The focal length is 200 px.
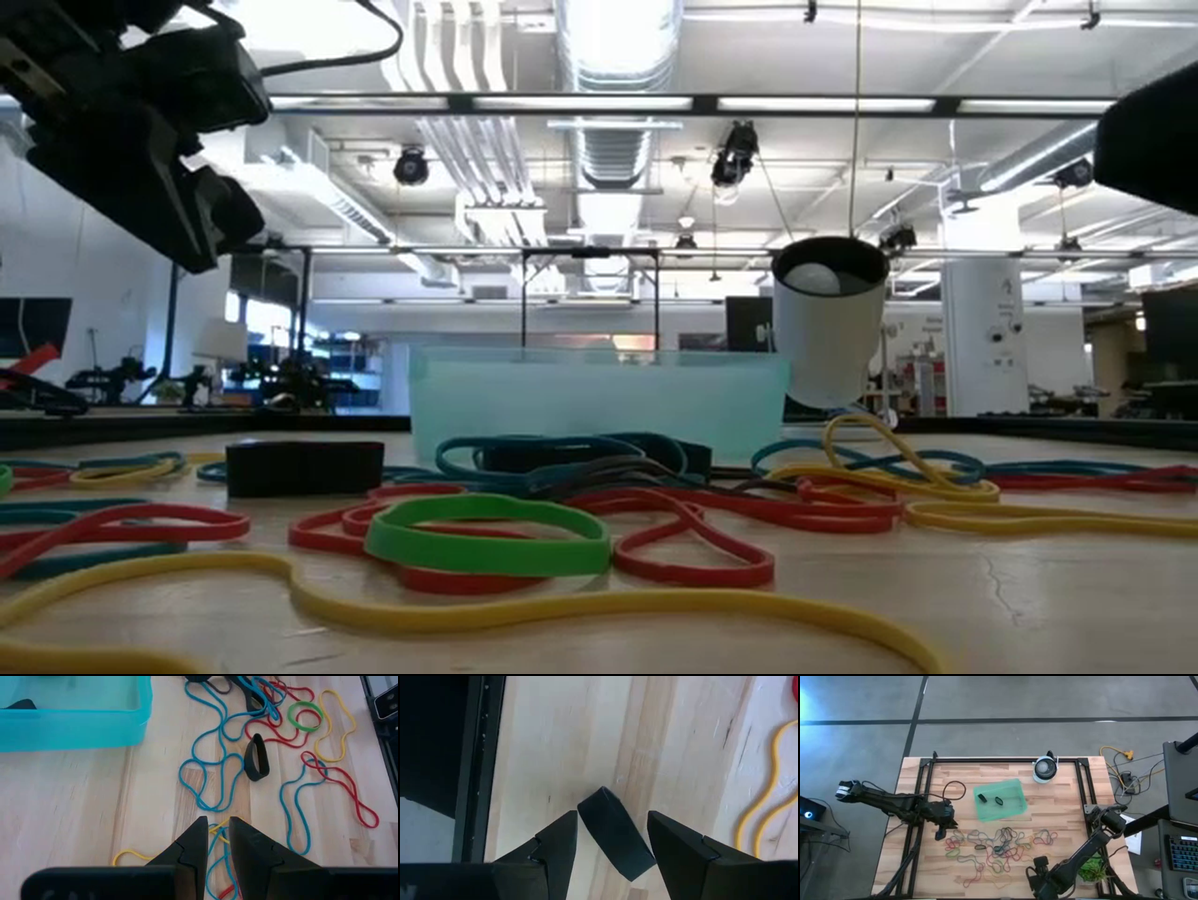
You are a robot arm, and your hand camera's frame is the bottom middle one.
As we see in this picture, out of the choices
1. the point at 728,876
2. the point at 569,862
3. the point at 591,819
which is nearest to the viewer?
the point at 728,876

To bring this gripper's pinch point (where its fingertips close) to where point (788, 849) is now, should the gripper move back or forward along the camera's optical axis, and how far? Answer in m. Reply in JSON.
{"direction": "forward", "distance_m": 0.020}

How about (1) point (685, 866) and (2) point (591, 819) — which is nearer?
(1) point (685, 866)

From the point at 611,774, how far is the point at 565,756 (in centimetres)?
2.9

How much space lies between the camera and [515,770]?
122mm

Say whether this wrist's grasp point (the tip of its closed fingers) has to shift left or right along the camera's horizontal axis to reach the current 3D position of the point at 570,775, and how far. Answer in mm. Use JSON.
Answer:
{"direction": "left", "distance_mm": 27}

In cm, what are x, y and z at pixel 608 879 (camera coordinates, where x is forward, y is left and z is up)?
(13.2, -0.7, -6.1)

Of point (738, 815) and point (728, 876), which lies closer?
point (728, 876)

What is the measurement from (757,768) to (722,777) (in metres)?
0.02

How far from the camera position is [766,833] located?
0.13m

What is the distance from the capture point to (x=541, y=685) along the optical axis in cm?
11.5

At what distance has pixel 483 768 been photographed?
0.12 metres

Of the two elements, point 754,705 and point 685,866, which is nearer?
point 685,866

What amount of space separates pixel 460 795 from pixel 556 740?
0.07 meters

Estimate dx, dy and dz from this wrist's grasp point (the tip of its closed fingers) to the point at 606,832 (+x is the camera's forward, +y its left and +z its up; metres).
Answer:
(0.003, 0.006, -0.007)

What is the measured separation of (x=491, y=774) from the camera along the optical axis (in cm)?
12.2

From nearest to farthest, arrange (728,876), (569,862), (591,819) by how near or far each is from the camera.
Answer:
(728,876), (569,862), (591,819)

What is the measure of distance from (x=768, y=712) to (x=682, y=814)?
77 millimetres

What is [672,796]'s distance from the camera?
0.407 feet

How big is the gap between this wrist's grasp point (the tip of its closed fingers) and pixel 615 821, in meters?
0.002

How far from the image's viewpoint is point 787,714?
0.384 ft

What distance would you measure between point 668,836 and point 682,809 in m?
0.05

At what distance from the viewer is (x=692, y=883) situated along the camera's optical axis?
0.227ft

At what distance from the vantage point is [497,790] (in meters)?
0.12

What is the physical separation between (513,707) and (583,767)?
5.3 cm

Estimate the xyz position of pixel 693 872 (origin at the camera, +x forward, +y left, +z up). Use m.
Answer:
(0.068, -0.032, -0.029)

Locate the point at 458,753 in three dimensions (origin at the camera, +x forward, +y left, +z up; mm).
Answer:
(125, 87, 21)
